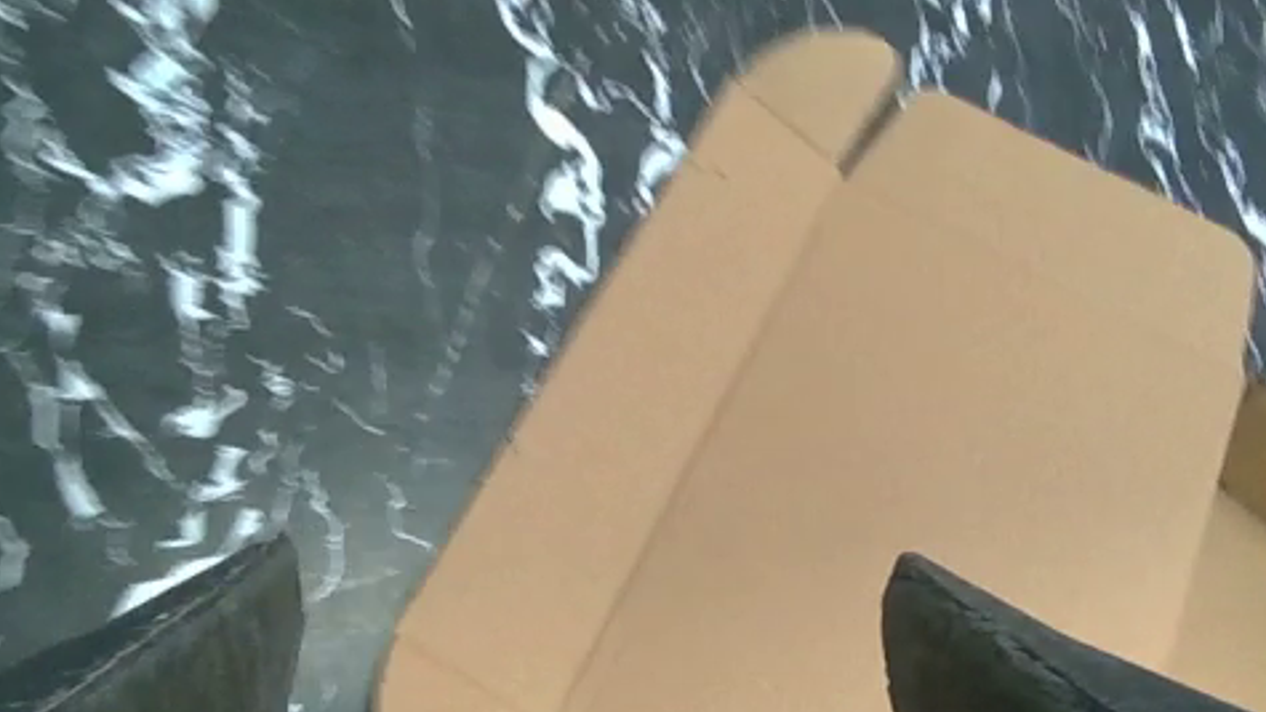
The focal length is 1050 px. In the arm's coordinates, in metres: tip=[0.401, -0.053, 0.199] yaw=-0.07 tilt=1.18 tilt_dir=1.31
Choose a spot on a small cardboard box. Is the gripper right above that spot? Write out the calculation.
Small cardboard box: pixel (888, 332)
Going straight down, the gripper lands at: (337, 654)
Error right in the image ≈ 0.205 m
Error up in the image ≈ 0.133 m
Image right, in the arm's axes = (cos(yaw), sin(yaw)) = (cos(-0.07), sin(-0.07)) = (0.998, -0.070)
Image up, in the arm's axes = (-sin(yaw), cos(yaw)) = (0.070, 0.998)
Move = error right × image right + error up × image up = 0.205 × (0.998, -0.070) + 0.133 × (0.070, 0.998) = (0.214, 0.118) m
New position = tip + move = (0.401, -0.053) + (0.214, 0.118) = (0.615, 0.065) m
Length of the move = √(0.214² + 0.118²) = 0.244 m
Lined up (within 0.02 m)? 0.244 ≥ 0.02, so no
